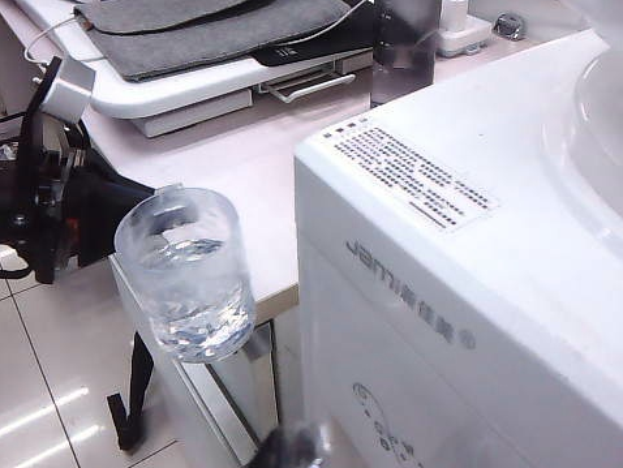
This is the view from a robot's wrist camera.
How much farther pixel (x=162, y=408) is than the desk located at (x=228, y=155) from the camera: 66.4 centimeters.
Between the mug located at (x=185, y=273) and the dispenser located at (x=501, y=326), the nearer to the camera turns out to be the dispenser.
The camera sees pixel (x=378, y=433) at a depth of 27.3 centimeters.
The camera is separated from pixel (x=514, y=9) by 83.8 centimeters.
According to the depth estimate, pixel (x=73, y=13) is 76.3 centimeters from the camera.
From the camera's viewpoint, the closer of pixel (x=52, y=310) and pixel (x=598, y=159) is pixel (x=598, y=159).
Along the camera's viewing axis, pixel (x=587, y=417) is 15.7 centimeters out.
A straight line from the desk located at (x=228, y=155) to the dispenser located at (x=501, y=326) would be 47.8 centimeters long.
